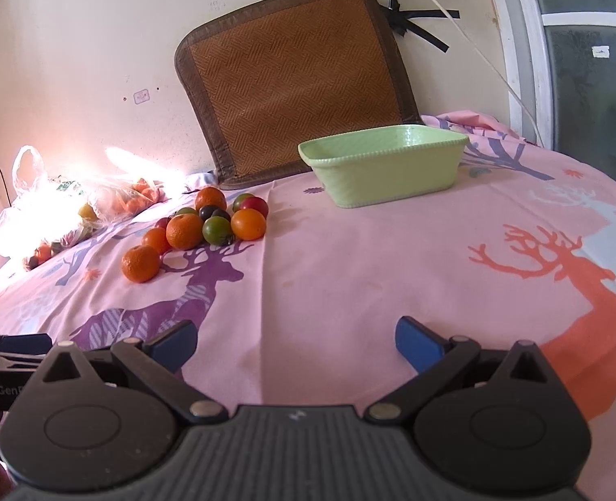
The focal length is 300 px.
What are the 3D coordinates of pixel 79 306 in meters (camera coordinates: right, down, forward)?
(-0.221, 0.055, 0.229)

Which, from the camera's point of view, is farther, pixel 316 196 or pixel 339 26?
pixel 339 26

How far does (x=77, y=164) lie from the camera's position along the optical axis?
0.518 meters

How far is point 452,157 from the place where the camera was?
26.4 centimetres

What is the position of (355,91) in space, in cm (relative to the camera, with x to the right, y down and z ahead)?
(8.7, -28.1, 47.9)

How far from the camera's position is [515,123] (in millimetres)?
511

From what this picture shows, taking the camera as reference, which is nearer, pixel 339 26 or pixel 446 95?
pixel 339 26

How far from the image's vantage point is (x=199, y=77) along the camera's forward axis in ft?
1.505

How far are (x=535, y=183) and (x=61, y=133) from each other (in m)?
0.860

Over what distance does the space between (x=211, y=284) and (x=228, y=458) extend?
19.3cm

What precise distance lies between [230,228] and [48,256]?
41.5 cm

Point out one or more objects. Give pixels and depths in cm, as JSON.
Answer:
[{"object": "woven cushion", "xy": [294, 84], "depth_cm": 47.4}, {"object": "pink cloth", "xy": [343, 274], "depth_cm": 20.4}]

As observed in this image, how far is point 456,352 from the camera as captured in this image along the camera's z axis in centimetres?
8.0

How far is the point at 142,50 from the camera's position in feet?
1.395

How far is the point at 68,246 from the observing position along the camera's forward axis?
1.380 feet

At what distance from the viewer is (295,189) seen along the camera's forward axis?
0.383 metres

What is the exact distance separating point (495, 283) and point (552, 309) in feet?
0.139

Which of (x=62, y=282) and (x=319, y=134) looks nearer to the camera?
(x=62, y=282)
